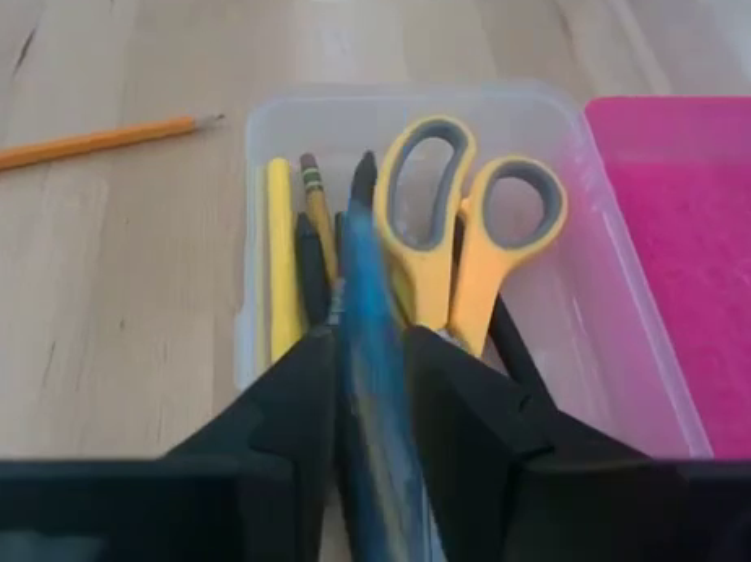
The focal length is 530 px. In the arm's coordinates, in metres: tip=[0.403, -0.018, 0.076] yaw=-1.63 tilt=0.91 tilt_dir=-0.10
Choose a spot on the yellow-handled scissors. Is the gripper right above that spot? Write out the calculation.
Yellow-handled scissors: at (452, 311)
Where the gripper would land: (343, 448)
Gap right in the picture ~ 0.039 m
Gap up in the picture ~ 0.043 m
Picture right, in the arm's axes = (cos(yaw), sin(yaw)) = (cos(-1.63), sin(-1.63)) = (-0.059, -0.998)
Picture up, in the arm's axes = (-sin(yaw), cos(yaw)) = (0.998, -0.059)
Move = gap right * picture right + gap up * picture up = 0.039 * (-0.059, -0.998) + 0.043 * (0.998, -0.059) = (0.041, -0.041) m
Goal = tip + move = (0.403, -0.018) + (0.041, -0.041) = (0.444, -0.059) m
Length of the move = sqrt(0.041**2 + (-0.041)**2) = 0.058 m
Lined up (within 0.02 m)? 0.058 >= 0.02, so no
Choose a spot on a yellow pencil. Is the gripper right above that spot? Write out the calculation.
Yellow pencil: at (319, 215)
Where the gripper would land: (343, 448)
Gap right in the picture ~ -0.009 m
Gap up in the picture ~ 0.086 m
Picture right, in the arm's axes = (cos(yaw), sin(yaw)) = (cos(-1.63), sin(-1.63)) = (-0.059, -0.998)
Picture up, in the arm's axes = (-sin(yaw), cos(yaw)) = (0.998, -0.059)
Move = gap right * picture right + gap up * picture up = -0.009 * (-0.059, -0.998) + 0.086 * (0.998, -0.059) = (0.086, 0.004) m
Goal = tip + move = (0.403, -0.018) + (0.086, 0.004) = (0.489, -0.014) m
Length of the move = sqrt(0.086**2 + 0.004**2) = 0.086 m
Lined up (within 0.02 m)? 0.086 >= 0.02, so no
